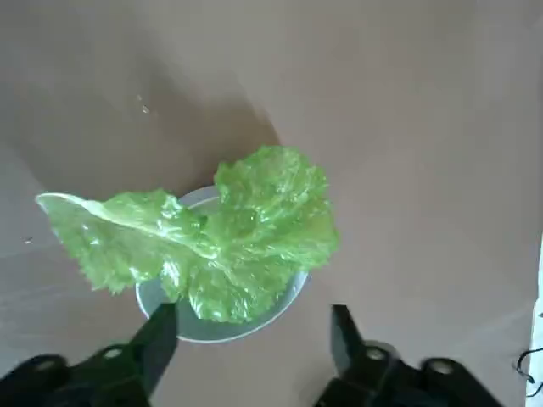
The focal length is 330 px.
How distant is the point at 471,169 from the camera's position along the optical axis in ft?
1.068

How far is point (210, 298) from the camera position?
16.7cm

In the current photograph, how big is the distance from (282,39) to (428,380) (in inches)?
7.99

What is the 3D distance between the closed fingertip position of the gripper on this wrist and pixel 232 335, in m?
0.109

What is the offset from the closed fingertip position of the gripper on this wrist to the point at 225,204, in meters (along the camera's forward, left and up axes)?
(0.007, 0.015, 0.052)

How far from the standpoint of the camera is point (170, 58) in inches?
7.70

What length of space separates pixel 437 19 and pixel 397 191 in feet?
0.458

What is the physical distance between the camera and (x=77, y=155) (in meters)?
0.201

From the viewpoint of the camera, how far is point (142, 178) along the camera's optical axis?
0.220 meters

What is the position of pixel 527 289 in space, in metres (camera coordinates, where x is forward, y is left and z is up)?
(0.474, -0.369, -0.118)

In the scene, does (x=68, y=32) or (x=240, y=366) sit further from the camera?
(x=240, y=366)

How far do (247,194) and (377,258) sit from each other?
217mm

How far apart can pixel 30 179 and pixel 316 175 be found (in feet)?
0.563

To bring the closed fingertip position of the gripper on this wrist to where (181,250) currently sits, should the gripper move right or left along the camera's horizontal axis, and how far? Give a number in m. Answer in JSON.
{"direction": "left", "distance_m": 0.037}

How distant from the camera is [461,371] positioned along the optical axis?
9.2cm

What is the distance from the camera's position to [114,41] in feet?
0.600

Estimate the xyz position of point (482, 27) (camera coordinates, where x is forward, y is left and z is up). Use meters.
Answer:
(0.261, -0.168, 0.145)

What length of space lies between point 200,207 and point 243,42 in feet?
0.351

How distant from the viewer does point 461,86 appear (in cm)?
27.8

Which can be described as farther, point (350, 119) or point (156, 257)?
point (350, 119)

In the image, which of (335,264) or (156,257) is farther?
(335,264)

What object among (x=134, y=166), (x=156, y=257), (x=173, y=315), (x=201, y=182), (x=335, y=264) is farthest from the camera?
(x=335, y=264)

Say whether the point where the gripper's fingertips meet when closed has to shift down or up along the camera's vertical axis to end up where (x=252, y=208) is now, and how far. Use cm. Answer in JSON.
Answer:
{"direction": "up", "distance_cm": 5.1}

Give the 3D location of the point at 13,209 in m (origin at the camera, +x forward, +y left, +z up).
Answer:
(0.201, 0.160, -0.001)

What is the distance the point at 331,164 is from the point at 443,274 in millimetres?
225

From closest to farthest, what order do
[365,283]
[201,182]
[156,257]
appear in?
[156,257]
[201,182]
[365,283]

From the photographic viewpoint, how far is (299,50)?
0.720 feet
